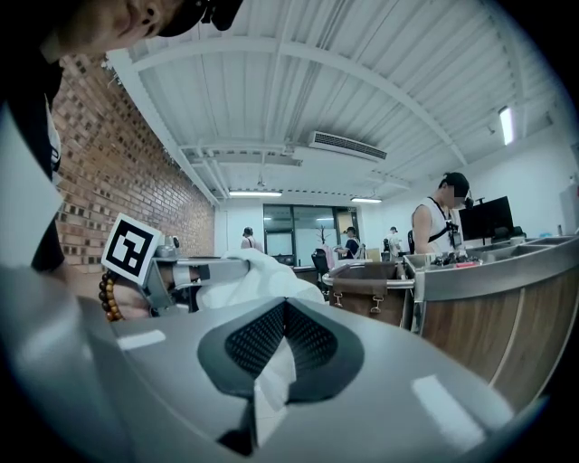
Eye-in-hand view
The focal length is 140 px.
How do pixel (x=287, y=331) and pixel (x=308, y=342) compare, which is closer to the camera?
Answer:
pixel (x=308, y=342)
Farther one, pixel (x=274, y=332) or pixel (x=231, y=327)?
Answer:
pixel (x=274, y=332)
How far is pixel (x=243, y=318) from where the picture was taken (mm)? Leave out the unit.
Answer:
71
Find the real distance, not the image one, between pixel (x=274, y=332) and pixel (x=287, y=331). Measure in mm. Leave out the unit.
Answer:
15
